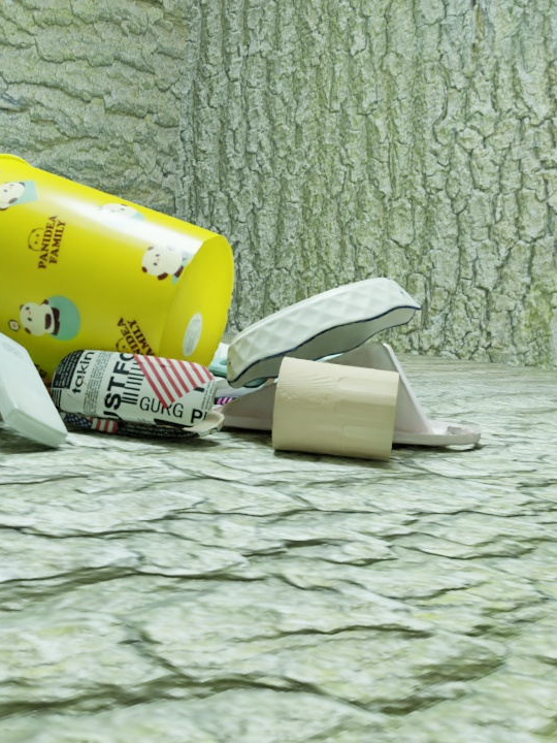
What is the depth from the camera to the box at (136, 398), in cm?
88.1
